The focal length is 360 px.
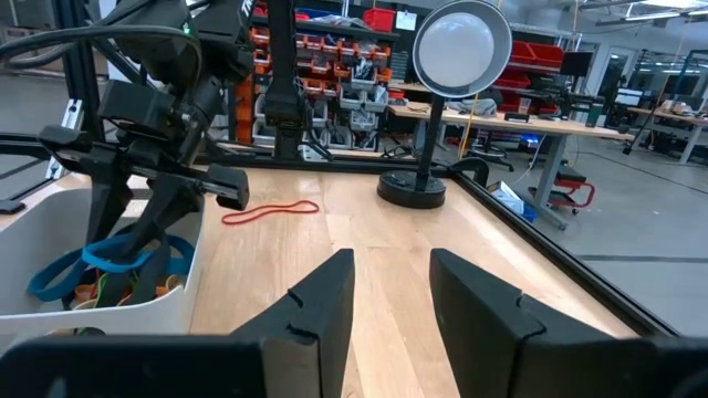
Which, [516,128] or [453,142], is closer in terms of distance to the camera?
[516,128]

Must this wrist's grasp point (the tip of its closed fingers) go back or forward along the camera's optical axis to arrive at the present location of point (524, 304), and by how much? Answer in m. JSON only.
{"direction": "back", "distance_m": 0.039}

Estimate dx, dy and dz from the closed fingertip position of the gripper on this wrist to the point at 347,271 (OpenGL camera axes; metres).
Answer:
(-0.012, 0.001, 0.021)

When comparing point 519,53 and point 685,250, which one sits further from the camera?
point 519,53

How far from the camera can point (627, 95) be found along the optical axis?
14.646 feet

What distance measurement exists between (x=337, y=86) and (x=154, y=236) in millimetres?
2068

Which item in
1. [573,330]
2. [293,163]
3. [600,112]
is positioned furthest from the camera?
[600,112]

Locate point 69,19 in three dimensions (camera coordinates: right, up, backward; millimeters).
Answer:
(-461, 292, -576)

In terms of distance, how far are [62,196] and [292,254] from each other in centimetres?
23.3

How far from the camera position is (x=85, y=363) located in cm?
3.6

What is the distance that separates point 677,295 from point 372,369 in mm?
2396

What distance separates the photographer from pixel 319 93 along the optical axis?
2261 millimetres

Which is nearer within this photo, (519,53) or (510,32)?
(510,32)

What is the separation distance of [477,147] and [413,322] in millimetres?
3429

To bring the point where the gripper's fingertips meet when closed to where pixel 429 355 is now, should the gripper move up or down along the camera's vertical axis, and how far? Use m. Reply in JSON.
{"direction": "down", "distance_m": 0.115}

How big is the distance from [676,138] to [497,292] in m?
6.334

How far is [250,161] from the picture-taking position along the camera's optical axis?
72.0cm

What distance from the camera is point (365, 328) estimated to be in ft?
1.091

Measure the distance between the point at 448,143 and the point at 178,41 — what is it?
132.93 inches

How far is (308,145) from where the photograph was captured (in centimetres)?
79.0

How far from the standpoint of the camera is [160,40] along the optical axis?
0.297 metres

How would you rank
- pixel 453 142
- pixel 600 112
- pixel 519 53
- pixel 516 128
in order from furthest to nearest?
1. pixel 519 53
2. pixel 453 142
3. pixel 600 112
4. pixel 516 128

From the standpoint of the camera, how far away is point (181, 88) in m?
0.344

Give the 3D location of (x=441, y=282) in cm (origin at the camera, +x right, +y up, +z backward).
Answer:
(2.2, -2.1, -9.4)

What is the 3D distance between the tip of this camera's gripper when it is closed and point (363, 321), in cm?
25.2

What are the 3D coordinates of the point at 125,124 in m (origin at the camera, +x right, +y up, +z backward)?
(-0.189, 0.063, -0.294)

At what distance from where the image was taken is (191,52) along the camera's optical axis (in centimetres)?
32.7
